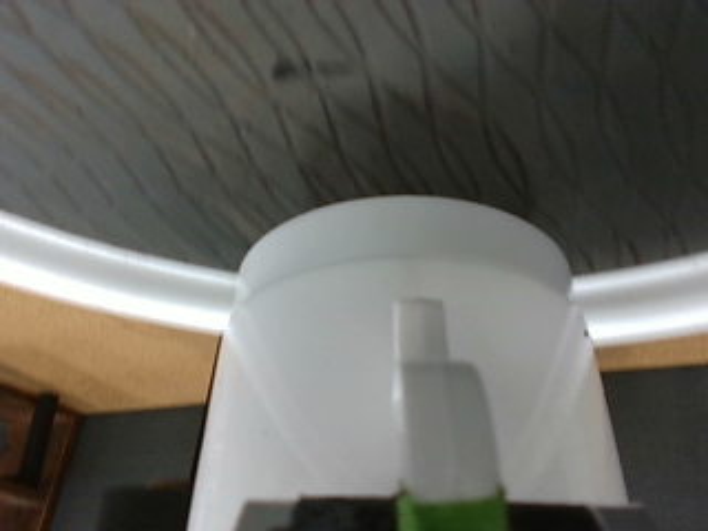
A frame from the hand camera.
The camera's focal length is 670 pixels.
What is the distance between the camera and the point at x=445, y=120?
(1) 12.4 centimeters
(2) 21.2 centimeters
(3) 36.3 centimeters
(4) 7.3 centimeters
1
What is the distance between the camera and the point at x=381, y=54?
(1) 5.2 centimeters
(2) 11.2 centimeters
2
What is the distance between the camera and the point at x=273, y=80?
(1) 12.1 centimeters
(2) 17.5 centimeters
1
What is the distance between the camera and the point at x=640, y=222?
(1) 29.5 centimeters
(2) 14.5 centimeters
2
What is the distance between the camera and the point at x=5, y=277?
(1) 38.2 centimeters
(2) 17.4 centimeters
2
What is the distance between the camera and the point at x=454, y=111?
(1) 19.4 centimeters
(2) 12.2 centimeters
2
